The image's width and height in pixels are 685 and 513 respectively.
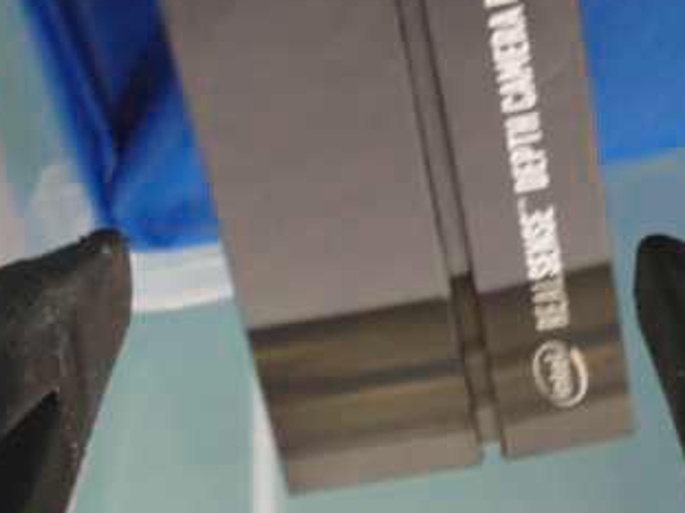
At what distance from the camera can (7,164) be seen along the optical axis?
9.67 inches

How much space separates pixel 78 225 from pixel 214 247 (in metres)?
0.03

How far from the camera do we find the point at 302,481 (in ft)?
0.72

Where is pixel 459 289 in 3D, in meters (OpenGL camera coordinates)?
(0.017, -0.005, -0.207)

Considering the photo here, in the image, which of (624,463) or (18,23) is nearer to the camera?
(18,23)

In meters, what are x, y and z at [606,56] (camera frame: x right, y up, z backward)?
(0.053, 0.040, -0.281)

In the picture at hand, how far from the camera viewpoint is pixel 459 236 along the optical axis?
202 millimetres

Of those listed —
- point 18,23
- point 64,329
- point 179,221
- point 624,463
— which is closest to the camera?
point 64,329

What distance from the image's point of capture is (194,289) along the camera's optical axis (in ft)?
1.02

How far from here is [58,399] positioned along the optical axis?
0.477 ft

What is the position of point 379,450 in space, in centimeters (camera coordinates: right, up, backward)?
(0.6, -3.0, -21.8)

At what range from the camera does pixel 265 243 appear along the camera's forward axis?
0.658ft

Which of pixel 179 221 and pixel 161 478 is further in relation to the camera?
pixel 161 478

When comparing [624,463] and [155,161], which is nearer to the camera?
[155,161]

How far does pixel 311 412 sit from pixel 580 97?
2.49 inches

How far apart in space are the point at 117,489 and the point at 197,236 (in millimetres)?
89

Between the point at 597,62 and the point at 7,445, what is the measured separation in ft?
0.57

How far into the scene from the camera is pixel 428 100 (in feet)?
0.63

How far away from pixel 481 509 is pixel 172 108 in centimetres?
14.9

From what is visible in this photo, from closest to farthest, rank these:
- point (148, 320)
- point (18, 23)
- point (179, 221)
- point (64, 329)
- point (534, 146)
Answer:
point (64, 329) → point (534, 146) → point (18, 23) → point (179, 221) → point (148, 320)

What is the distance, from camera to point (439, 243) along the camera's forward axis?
0.660 feet

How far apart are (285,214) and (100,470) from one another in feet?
0.58

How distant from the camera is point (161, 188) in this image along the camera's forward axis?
29.2 cm
